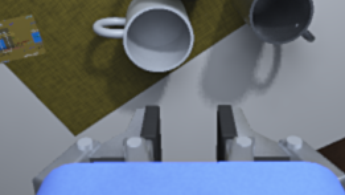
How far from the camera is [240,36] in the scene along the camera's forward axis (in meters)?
0.518

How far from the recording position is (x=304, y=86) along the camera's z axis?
562mm

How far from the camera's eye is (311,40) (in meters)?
0.432

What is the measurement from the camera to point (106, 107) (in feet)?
1.819

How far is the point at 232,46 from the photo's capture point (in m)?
0.525
